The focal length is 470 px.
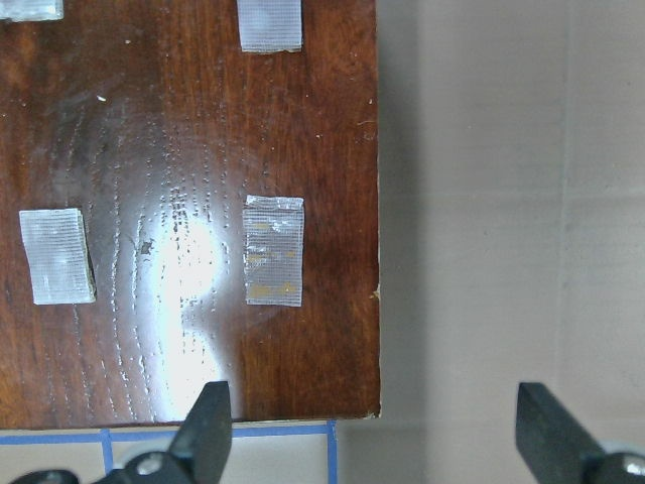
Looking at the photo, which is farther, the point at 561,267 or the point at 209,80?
the point at 561,267

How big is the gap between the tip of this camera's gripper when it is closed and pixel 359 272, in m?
0.096

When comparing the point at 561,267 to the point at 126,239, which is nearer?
the point at 126,239

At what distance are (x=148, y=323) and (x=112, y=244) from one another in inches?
1.82

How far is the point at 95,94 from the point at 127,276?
0.311ft

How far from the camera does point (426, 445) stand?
47.8 centimetres

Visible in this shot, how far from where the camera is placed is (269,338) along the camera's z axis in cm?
25.7

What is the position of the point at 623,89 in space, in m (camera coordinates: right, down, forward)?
(0.263, -0.137, 0.423)

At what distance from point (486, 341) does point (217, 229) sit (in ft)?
1.040

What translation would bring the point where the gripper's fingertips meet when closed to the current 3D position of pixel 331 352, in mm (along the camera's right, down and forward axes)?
(-11, 22, 99)

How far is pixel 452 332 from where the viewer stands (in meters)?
0.458

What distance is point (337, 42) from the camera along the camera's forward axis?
0.775 ft

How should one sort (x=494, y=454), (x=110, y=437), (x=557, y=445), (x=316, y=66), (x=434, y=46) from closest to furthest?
(x=557, y=445)
(x=316, y=66)
(x=434, y=46)
(x=110, y=437)
(x=494, y=454)

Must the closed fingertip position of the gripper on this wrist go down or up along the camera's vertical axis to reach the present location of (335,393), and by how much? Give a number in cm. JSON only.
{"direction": "down", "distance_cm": 4.6}

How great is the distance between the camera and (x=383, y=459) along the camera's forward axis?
0.479 meters

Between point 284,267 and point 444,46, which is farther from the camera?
point 444,46

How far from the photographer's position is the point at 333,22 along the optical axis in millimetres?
235

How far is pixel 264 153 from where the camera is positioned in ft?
0.799

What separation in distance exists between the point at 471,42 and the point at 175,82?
28.0 centimetres

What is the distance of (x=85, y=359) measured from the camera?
0.256 metres

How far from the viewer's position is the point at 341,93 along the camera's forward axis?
0.786 feet

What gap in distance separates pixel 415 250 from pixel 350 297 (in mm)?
203

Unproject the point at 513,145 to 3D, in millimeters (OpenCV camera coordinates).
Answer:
(166, -87, 428)

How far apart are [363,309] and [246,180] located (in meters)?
0.092

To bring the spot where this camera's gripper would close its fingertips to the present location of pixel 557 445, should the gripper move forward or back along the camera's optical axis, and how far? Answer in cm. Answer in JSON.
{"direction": "back", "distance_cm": 4.4}

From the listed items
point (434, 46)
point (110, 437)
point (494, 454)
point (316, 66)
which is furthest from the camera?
point (494, 454)

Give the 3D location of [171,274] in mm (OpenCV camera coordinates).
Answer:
(-85, 18, 252)
